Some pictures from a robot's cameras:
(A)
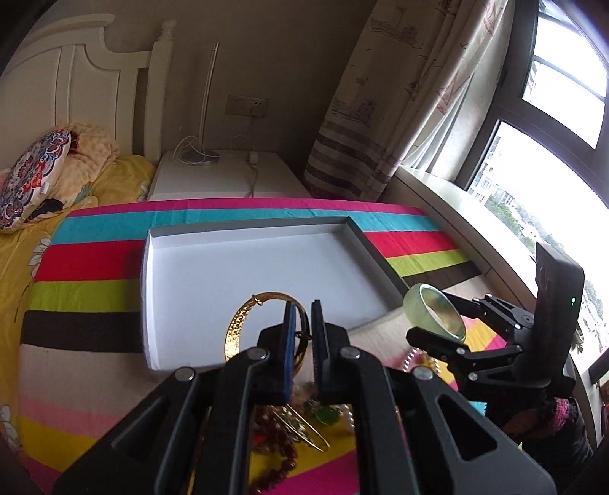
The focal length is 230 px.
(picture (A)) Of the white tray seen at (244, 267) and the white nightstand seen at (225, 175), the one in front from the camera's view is the white tray.
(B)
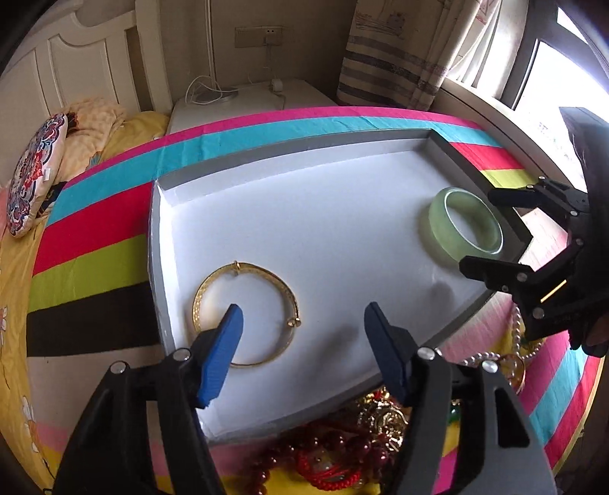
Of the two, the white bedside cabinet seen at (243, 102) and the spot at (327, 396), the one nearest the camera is the spot at (327, 396).
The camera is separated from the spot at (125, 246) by 15 centimeters.
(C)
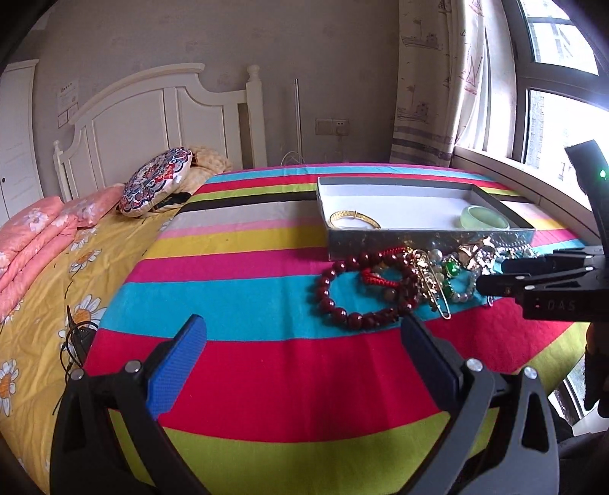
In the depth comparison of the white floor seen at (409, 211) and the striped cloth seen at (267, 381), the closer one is the striped cloth.
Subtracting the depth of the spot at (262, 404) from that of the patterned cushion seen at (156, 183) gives 59 centimeters.
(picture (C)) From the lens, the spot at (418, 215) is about 29 centimeters away.
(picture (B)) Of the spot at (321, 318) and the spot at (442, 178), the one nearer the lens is the spot at (321, 318).
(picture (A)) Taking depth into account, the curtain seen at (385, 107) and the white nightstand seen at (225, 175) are 59 centimeters apart.
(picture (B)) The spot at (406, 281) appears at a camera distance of 14 centimeters.
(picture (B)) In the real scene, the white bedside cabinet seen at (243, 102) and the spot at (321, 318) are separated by 71 centimeters, point to point.
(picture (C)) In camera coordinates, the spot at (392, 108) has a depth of 104 centimeters.
